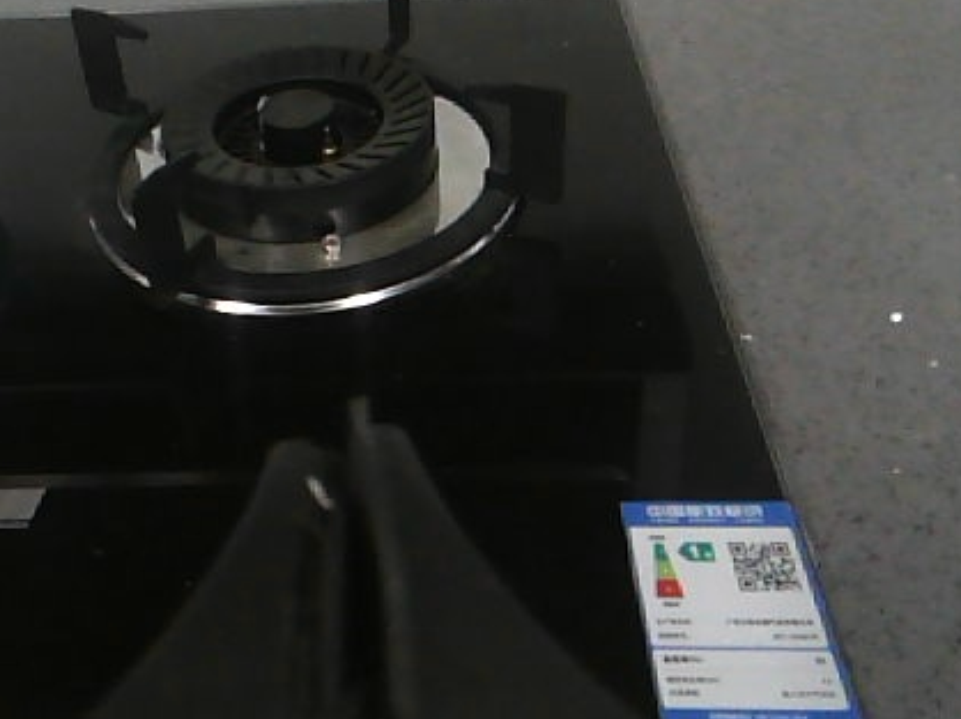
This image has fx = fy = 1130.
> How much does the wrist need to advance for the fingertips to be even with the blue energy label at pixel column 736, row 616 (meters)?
0.137
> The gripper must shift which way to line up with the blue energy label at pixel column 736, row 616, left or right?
right
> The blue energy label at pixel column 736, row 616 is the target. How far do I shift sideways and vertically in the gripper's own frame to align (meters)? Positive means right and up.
0.101, -0.125
